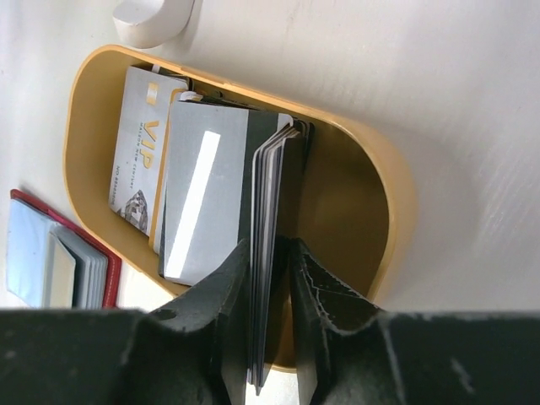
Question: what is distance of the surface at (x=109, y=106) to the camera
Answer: Depth: 22.5 centimetres.

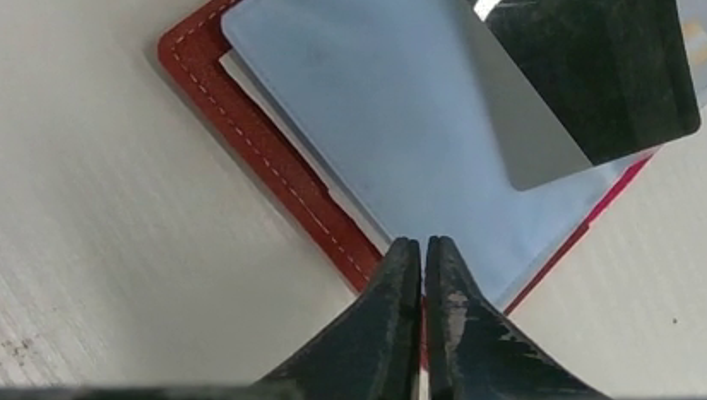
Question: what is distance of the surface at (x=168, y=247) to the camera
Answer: Depth: 16.7 centimetres.

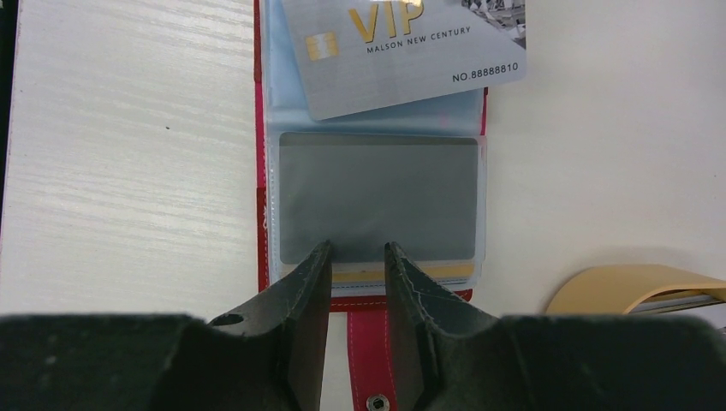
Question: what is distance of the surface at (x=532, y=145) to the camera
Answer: Depth: 18.5 centimetres.

